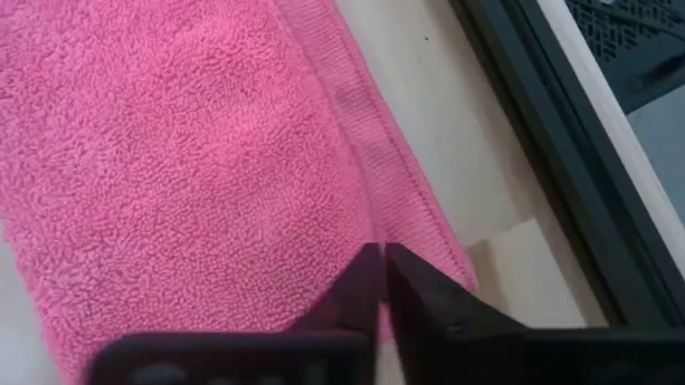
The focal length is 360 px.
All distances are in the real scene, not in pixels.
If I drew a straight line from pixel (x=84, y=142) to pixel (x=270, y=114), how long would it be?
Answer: Around 7.3 centimeters, point to point.
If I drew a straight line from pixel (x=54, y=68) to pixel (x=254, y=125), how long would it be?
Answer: Around 8.5 centimeters, point to point.
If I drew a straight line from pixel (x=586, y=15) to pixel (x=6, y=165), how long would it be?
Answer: Around 55.5 centimeters, point to point.
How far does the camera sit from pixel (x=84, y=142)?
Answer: 14.1 centimeters.
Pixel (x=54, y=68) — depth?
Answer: About 14.6 centimeters from the camera.
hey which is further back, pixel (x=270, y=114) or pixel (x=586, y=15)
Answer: It's pixel (x=586, y=15).
